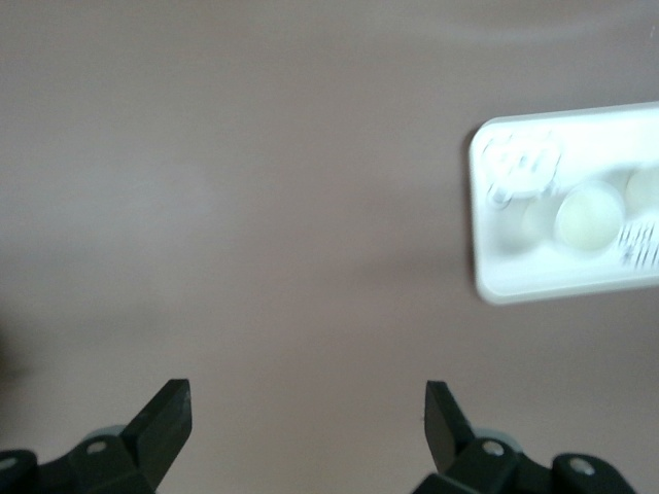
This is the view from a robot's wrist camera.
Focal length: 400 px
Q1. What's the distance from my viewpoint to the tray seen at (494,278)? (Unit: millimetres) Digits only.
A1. 503

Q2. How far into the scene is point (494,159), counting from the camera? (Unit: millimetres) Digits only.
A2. 486

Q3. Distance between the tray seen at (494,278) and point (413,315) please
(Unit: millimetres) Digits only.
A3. 113

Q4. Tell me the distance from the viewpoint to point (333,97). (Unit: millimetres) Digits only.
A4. 466

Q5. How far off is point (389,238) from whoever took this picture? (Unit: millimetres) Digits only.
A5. 492

